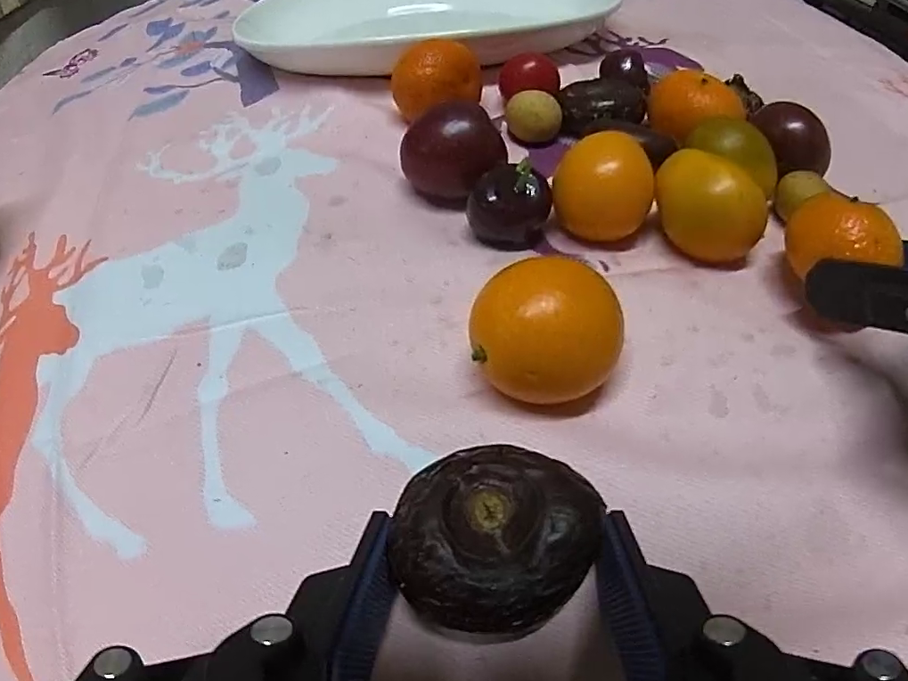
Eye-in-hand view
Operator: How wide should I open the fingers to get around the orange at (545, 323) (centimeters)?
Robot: Around 3.8cm.
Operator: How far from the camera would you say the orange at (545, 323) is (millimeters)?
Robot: Around 125mm.
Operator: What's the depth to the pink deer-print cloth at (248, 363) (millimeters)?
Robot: Around 154mm.
